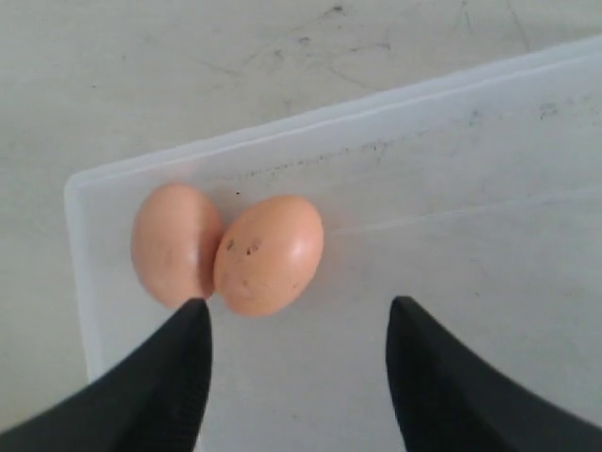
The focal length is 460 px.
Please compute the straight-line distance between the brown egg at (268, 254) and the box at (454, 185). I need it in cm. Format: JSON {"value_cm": 8.6}
